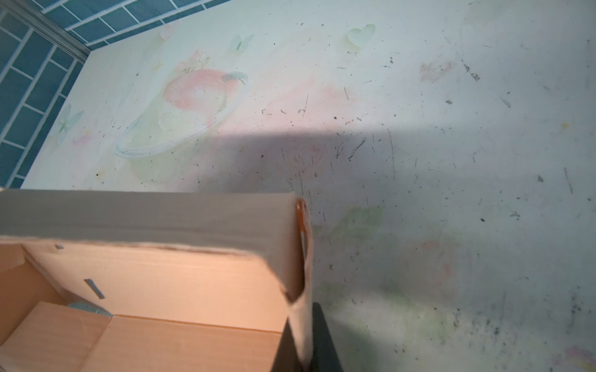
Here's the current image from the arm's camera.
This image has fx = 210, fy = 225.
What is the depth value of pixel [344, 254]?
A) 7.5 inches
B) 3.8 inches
A
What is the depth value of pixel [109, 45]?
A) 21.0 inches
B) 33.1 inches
A
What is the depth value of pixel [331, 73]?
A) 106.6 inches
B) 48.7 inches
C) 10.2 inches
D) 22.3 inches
C
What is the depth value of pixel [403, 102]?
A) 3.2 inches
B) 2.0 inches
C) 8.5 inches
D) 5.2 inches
C
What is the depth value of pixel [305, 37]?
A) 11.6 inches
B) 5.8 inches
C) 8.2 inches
A
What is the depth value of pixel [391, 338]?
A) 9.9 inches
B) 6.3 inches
B
